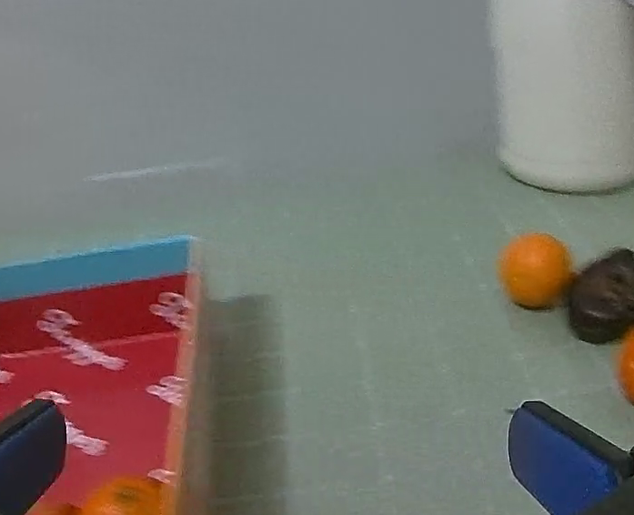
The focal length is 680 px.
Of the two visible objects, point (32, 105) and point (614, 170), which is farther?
point (32, 105)

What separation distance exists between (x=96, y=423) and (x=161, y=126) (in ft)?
1.07

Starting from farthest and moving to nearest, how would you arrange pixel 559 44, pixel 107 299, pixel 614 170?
1. pixel 614 170
2. pixel 559 44
3. pixel 107 299

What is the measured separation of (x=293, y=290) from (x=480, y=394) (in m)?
0.15

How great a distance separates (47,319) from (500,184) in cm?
34.2

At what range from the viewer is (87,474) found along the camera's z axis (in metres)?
0.28

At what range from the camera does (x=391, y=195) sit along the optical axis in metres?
0.52

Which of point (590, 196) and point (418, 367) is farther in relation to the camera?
point (590, 196)

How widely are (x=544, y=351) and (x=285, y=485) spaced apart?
0.14 metres

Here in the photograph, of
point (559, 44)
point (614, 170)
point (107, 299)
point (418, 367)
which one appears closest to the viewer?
point (418, 367)

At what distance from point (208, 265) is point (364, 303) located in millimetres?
124

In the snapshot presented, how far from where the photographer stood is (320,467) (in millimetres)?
274

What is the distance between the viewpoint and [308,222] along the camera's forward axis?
49.7 centimetres

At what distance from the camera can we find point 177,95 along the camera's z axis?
1.843 feet

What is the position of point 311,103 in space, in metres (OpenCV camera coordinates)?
(-0.004, -0.131, 0.567)

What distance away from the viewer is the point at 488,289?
38.0cm

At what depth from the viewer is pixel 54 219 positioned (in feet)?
1.98

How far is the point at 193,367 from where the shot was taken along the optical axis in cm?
25.6

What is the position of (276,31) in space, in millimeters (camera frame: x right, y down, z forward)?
(-32, -187, 540)

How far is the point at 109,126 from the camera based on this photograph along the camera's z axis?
1.873 feet

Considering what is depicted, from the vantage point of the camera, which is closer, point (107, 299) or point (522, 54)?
point (107, 299)

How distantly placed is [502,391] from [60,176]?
0.45m

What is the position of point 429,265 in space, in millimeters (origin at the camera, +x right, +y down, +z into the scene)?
(70, 5, 416)
